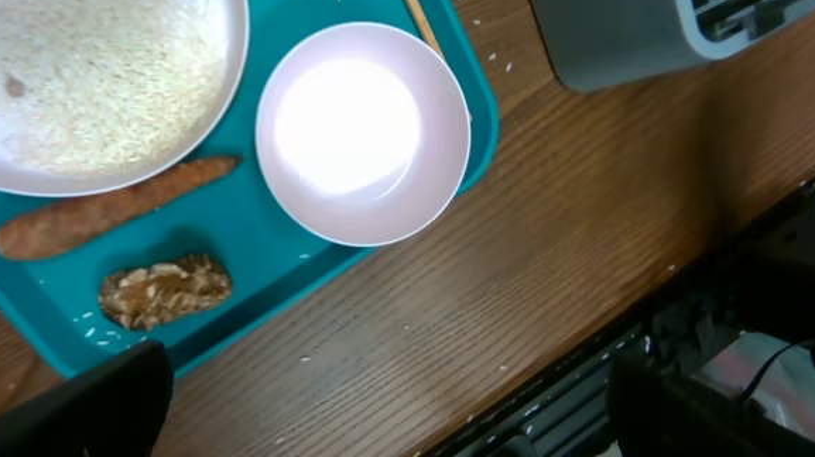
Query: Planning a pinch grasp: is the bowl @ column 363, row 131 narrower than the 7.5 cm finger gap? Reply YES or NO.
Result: NO.
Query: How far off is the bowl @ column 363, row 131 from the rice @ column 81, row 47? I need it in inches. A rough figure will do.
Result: 6
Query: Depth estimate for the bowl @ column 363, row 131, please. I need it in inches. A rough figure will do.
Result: 11
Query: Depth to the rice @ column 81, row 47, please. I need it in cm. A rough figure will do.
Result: 23
